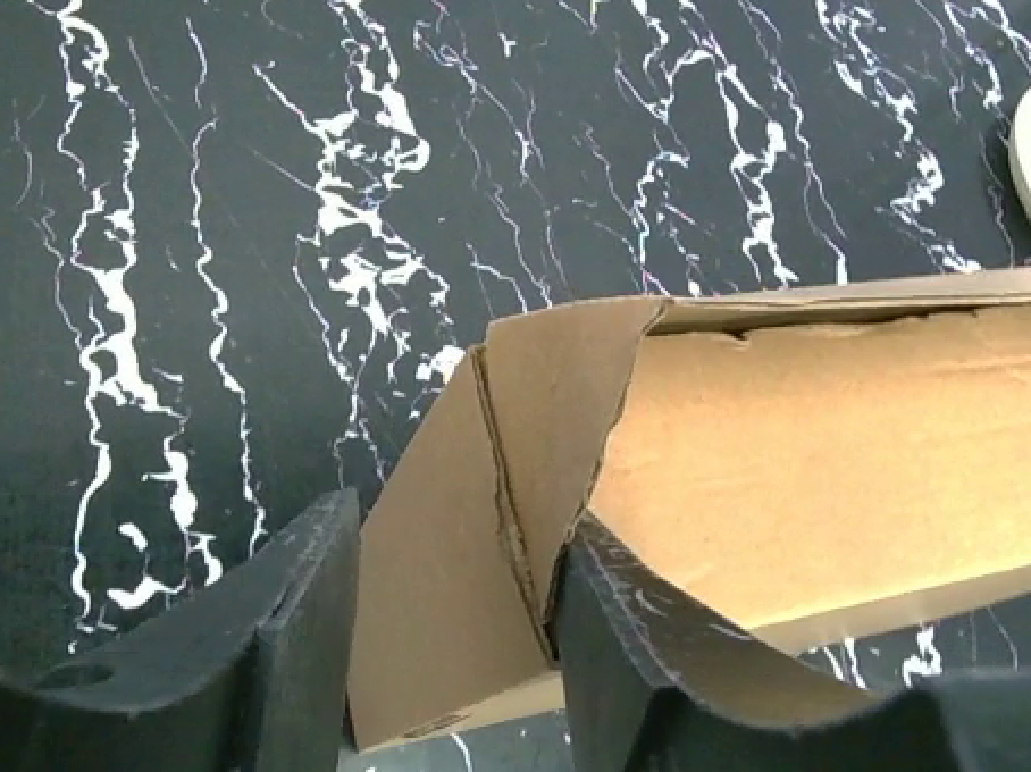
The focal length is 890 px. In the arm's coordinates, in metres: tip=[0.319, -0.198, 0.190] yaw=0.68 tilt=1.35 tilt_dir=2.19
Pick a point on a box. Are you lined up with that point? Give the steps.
Box: pixel (843, 462)
Where the gripper would land if lowered vertically: (314, 693)
Error right in the image: about 0.089 m
Error up in the image: about 0.027 m
Image right, in the arm's axes = (cos(yaw), sin(yaw)) = (cos(0.68), sin(0.68)) = (0.778, 0.629)
Image up, in the arm's axes = (-sin(yaw), cos(yaw)) = (-0.629, 0.778)
Move = error right * image right + error up * image up = 0.089 * (0.778, 0.629) + 0.027 * (-0.629, 0.778) = (0.052, 0.077) m
Goal = tip + move = (0.319, -0.198) + (0.052, 0.077) = (0.371, -0.121) m
Distance to move = sqrt(0.052^2 + 0.077^2) = 0.093 m
Lined up (within 0.02 m)? 0.093 >= 0.02, so no
